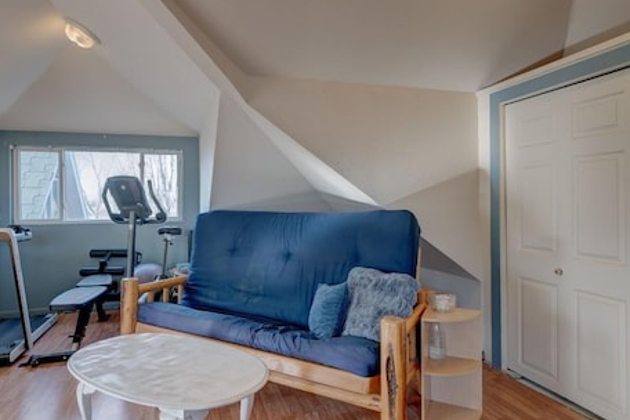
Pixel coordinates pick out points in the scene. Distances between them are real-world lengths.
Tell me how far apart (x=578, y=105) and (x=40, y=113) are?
4.50 meters

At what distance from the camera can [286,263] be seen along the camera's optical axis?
2.67 metres

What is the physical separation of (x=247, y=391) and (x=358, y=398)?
0.64 m

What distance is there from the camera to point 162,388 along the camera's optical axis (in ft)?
4.79

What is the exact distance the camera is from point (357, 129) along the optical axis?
2549 mm

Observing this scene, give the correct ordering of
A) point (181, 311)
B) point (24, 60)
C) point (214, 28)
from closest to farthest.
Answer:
point (214, 28) → point (181, 311) → point (24, 60)

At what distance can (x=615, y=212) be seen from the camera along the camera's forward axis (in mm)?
2031

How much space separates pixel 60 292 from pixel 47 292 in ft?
0.39

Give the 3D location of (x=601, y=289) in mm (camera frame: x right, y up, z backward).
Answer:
(1474, -407, -2100)

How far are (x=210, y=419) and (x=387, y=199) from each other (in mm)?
1727

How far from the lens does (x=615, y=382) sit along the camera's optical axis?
2042 millimetres

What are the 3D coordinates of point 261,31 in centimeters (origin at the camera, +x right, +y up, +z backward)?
(-29, 97, -207)

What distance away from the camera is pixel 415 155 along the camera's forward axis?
2637mm

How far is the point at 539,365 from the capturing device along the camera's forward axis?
8.05 feet

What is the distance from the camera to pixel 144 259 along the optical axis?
4213 mm

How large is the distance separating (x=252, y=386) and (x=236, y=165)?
213 centimetres

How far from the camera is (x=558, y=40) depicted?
2.23 meters

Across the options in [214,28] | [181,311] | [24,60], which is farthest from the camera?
[24,60]

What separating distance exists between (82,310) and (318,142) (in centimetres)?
231

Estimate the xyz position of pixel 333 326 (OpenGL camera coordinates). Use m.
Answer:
(0.10, -0.65, -2.20)

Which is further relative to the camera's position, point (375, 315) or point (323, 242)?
point (323, 242)

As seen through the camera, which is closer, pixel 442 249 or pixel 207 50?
pixel 207 50

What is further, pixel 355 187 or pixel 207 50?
pixel 355 187
